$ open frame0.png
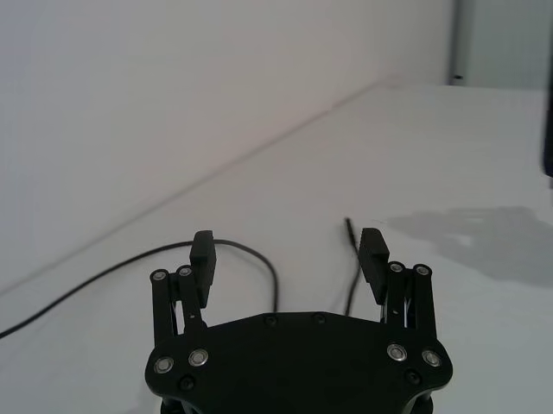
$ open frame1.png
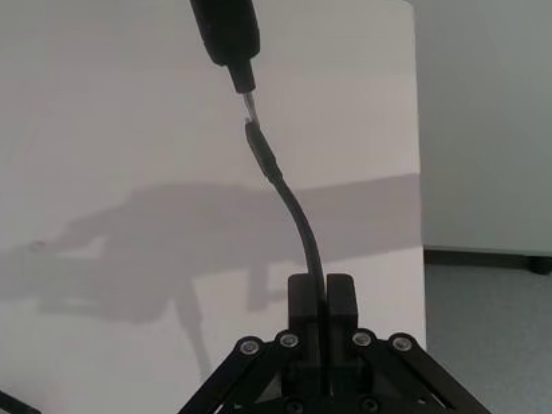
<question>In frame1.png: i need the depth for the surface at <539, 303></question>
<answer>147 centimeters.</answer>
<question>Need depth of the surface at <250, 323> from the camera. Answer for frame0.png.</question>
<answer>11 centimeters.</answer>
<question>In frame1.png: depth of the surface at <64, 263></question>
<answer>33 centimeters.</answer>
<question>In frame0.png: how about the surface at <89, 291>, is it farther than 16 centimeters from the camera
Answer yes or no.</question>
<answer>Yes.</answer>
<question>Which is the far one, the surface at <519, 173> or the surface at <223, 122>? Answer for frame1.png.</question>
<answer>The surface at <519, 173>.</answer>
